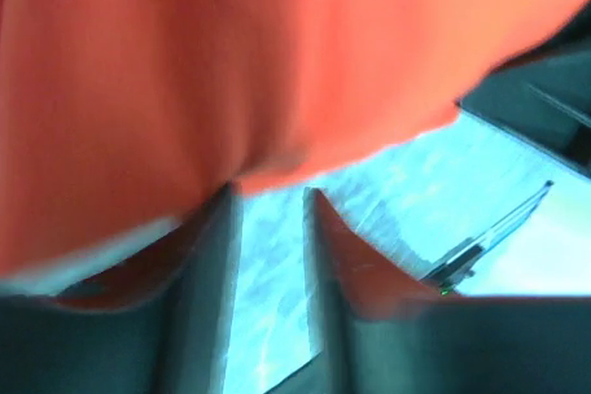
Please report the left/right offset of the orange cloth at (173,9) from the gripper. Use cm. Leave out the unit. Positive means right.

-1.9

How far is the orange cloth in front of your fingers, counting only the direction they point in cm? Leave out the unit.

0.7

